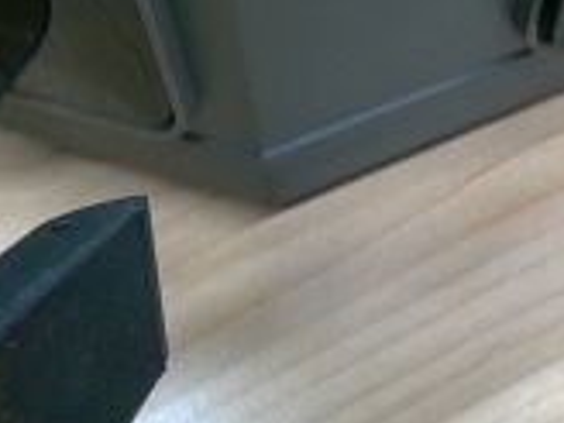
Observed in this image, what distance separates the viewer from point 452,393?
0.583 ft

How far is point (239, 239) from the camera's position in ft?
0.666

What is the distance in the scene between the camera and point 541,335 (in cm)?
18.3

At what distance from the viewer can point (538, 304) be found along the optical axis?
0.614 ft

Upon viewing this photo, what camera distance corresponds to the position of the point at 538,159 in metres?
0.208

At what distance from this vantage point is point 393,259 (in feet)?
0.647

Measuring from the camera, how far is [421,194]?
20.6 centimetres

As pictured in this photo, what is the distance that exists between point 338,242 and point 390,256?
0.014m

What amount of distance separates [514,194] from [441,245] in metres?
0.027

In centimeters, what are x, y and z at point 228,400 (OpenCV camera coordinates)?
(-1.2, 4.4, 18.2)

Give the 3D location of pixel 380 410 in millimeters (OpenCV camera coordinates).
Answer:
(24, 47, 178)

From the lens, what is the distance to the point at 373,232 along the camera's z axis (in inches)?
7.93

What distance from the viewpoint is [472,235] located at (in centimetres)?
19.8

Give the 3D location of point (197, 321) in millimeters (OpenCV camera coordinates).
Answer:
(-20, 27, 194)
